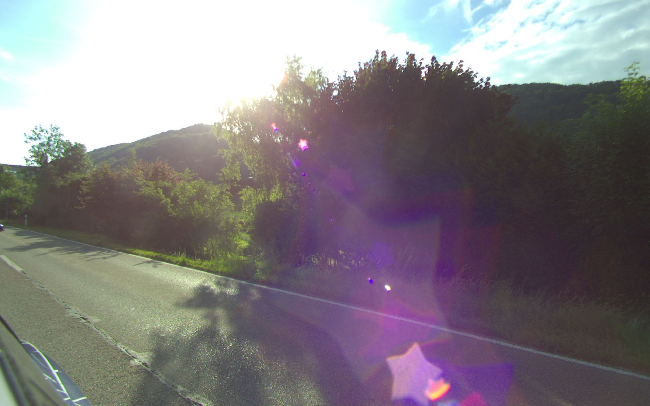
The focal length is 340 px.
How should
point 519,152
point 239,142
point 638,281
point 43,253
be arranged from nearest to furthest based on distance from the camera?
point 638,281 → point 519,152 → point 43,253 → point 239,142

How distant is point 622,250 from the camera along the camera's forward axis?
21.9ft

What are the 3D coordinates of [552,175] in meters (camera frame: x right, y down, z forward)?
(5.15, -0.57, 7.47)

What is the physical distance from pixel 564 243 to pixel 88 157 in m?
58.9

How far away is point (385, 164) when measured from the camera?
381 inches

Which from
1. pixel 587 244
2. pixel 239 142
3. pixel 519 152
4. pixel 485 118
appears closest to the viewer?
pixel 587 244

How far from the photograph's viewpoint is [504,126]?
8757mm

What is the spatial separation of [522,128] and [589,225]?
8.75 feet

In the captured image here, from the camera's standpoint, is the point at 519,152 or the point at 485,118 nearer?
the point at 519,152

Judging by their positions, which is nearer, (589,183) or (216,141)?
(589,183)

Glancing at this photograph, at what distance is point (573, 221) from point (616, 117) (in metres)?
2.24

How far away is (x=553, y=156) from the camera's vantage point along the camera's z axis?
8.03m

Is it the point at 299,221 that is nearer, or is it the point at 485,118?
the point at 485,118

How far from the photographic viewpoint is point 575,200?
6778 millimetres

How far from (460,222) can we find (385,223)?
6.65 feet

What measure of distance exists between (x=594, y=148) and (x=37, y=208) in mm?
51636

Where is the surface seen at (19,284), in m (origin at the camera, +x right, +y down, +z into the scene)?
(-5.96, 1.58, 6.70)

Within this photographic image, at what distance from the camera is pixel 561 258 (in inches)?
298

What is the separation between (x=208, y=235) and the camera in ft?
50.3

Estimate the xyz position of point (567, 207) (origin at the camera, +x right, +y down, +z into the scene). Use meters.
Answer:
(5.51, 0.13, 7.52)

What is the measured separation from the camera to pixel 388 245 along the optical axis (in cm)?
1047

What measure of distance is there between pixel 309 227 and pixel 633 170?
8.41 meters

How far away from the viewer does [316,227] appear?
9.75 meters
